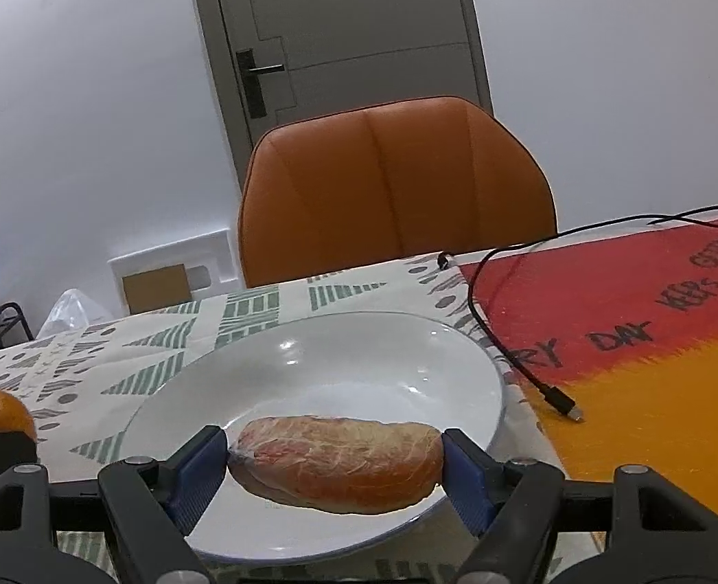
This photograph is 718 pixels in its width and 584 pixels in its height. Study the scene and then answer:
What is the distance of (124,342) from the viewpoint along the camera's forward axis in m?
0.47

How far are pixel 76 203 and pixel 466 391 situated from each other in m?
1.78

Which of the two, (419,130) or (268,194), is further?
(419,130)

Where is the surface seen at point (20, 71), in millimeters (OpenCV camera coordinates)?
(-1207, -815, 1432)

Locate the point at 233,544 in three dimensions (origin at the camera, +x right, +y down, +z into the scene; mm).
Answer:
(-54, 110, 200)

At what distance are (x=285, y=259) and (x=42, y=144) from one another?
141.0cm

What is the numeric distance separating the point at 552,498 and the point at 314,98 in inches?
65.55

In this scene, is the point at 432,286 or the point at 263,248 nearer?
the point at 432,286

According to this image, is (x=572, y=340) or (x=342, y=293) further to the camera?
(x=342, y=293)

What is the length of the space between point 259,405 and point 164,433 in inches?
2.60

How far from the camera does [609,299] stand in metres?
0.39

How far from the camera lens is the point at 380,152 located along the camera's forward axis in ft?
2.61

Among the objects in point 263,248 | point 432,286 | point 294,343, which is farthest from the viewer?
point 263,248

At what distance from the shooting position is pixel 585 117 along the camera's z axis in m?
1.07

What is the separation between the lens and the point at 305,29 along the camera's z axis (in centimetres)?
151.1

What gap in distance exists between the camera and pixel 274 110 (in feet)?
5.24

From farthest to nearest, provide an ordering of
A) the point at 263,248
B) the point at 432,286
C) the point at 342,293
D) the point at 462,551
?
the point at 263,248, the point at 342,293, the point at 432,286, the point at 462,551

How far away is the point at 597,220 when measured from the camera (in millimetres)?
1147

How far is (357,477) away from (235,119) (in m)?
1.65

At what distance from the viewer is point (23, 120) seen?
1499 mm

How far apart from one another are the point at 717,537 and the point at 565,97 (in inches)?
50.74

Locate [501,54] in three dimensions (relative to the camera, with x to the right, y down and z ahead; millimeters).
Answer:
(447, -738, 1434)

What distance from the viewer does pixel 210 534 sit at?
208 mm
